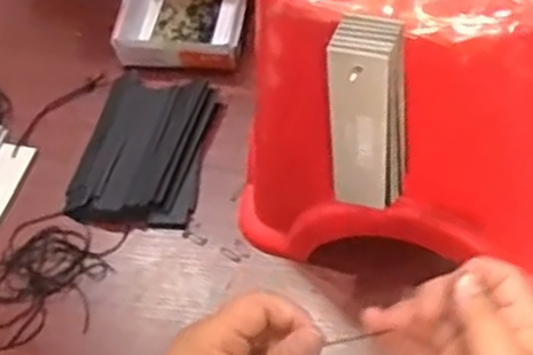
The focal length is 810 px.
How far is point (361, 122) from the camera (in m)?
0.449
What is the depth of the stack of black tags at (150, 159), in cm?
67.9
